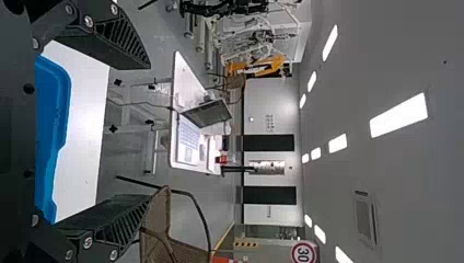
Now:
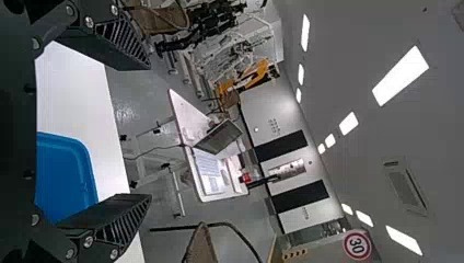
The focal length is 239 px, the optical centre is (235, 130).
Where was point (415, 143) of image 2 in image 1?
[389, 182]
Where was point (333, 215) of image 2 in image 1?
[294, 222]
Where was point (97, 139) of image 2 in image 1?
[87, 75]
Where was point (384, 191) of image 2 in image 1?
[346, 215]
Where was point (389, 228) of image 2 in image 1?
[338, 250]
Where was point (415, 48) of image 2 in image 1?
[422, 95]
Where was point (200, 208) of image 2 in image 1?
[171, 173]
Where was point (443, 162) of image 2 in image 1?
[406, 207]
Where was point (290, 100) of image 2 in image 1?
[293, 102]
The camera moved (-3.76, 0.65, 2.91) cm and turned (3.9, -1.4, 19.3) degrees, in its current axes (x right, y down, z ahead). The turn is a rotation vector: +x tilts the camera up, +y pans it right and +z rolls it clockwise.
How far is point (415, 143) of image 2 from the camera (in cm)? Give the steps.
In image 1: (389, 182)
Lens distortion: small
With the camera's turn undone = (389, 182) rotated by (-3.9, 1.4, -19.3) degrees = (410, 143)
Shift in x = 410 - 415 = -5 px, too small to triangulate
Estimated depth: about 299.1 cm
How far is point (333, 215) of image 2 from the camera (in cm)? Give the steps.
In image 1: (294, 222)
Lens distortion: small
With the camera's turn undone = (294, 222) rotated by (-3.9, 1.4, -19.3) degrees = (333, 215)
Shift in x = 333 - 333 = 0 px, too small to triangulate
Estimated depth: about 806.4 cm
